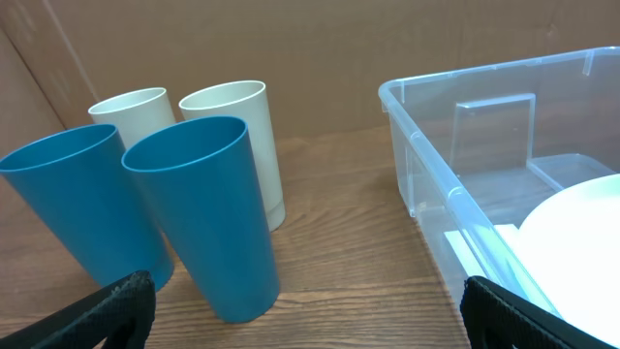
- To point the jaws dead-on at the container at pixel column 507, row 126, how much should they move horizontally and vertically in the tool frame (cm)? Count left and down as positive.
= (-25.0, 4.6)
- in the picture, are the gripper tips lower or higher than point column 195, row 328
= higher
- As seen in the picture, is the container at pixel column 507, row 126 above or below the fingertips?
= above
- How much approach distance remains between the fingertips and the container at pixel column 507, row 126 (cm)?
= 31.4
